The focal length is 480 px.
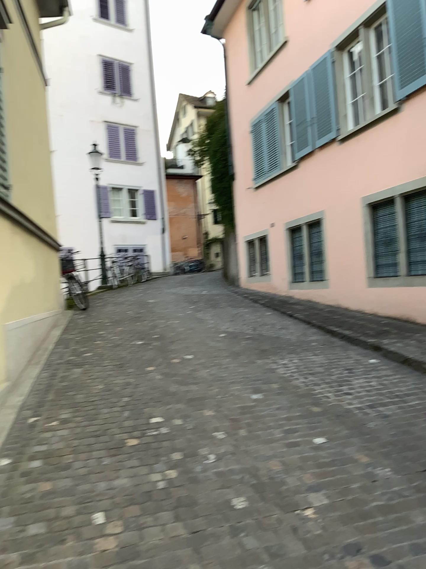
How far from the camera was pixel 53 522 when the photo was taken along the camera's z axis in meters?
2.37

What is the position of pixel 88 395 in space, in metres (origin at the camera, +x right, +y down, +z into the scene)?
(-1.09, 0.98, 4.13)

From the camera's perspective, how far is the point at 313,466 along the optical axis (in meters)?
2.87

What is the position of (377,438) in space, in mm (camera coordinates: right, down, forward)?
(1115, 1056, 3244)

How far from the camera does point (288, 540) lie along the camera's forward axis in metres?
2.21

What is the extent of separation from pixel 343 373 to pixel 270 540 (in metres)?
2.67

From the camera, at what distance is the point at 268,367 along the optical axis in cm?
496

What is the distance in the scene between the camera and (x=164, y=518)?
2389mm

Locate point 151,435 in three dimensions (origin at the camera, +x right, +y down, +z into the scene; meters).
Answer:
(-0.44, 1.07, 3.34)

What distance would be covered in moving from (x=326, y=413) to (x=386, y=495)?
3.66 feet

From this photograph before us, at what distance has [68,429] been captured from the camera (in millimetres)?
3449

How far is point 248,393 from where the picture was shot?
4152mm

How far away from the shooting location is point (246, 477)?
9.04 ft

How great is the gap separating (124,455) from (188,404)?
0.95 metres

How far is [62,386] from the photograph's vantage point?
14.2 feet
